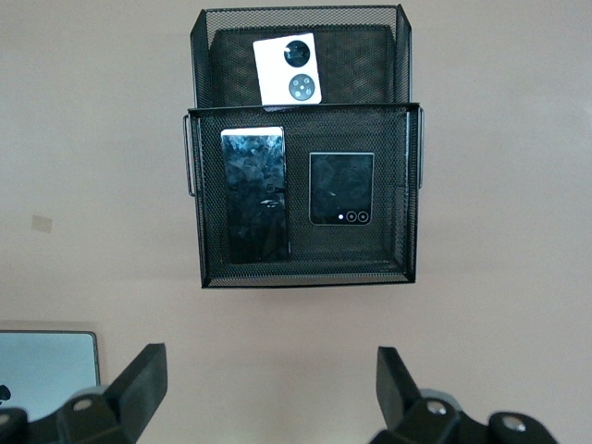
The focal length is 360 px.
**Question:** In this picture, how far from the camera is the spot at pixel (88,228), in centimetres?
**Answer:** 55.3 centimetres

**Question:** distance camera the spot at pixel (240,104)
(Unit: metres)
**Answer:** 0.523 metres

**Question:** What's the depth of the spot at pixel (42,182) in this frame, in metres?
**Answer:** 0.542 metres

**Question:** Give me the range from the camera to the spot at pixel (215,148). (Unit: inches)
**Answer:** 16.2 inches

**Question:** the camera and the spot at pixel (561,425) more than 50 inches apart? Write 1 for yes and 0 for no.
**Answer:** 0

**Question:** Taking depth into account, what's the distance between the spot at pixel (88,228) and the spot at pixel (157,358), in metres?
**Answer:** 0.495 metres

